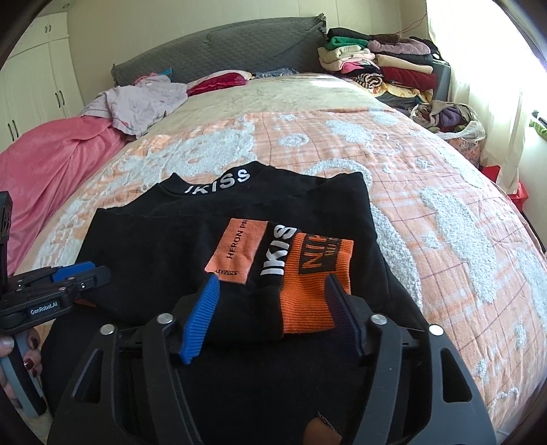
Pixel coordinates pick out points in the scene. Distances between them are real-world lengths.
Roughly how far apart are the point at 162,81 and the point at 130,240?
1.640 meters

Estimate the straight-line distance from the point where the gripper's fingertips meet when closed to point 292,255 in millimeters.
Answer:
48

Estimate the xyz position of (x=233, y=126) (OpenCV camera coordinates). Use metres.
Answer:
(-0.100, -0.253, 0.494)

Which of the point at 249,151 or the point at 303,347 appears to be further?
the point at 249,151

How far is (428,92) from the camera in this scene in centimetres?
103.5

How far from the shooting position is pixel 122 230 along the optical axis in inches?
9.05

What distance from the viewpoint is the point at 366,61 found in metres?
1.060

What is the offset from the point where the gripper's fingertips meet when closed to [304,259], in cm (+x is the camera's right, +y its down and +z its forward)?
(2.5, -0.8, 3.8)

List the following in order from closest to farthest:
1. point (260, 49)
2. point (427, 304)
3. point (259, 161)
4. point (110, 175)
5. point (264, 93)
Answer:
point (427, 304) < point (259, 161) < point (110, 175) < point (264, 93) < point (260, 49)

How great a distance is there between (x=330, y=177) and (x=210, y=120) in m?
0.499

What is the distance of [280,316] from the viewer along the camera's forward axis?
128 millimetres

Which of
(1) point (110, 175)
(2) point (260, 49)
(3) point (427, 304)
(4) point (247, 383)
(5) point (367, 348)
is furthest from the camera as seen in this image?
(2) point (260, 49)

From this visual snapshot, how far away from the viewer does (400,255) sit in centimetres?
17.2

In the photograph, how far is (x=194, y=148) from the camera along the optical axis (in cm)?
42.1

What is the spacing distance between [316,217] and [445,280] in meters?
0.150

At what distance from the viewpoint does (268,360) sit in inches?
4.82

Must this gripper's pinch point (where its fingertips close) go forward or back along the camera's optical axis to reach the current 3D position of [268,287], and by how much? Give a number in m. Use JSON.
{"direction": "forward", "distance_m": 0.026}

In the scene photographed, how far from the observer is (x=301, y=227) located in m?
0.205

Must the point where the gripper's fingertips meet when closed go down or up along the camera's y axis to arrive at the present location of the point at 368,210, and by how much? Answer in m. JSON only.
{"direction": "up", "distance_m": 0.050}

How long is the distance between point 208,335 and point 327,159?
294 mm

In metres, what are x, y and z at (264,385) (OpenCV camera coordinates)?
(-0.005, 0.107, 0.110)

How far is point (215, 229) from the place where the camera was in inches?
8.44

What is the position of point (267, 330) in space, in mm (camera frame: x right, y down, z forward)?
(-3, 69, 125)

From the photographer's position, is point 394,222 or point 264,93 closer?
point 394,222

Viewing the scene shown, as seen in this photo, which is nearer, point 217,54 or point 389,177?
point 389,177

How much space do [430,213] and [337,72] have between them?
5.158ft

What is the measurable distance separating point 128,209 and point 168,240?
0.393ft
